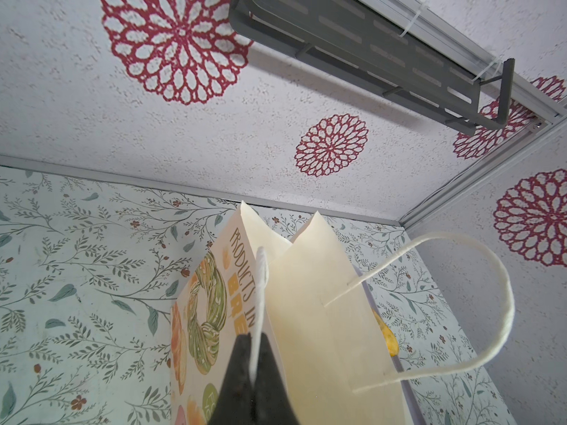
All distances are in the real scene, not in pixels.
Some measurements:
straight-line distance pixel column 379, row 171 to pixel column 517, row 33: 32.1 centimetres
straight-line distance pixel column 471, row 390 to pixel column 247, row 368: 73.5 centimetres
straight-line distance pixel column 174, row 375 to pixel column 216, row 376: 15.1 centimetres
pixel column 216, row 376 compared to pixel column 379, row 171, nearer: pixel column 216, row 376
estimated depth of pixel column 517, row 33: 47.0 centimetres
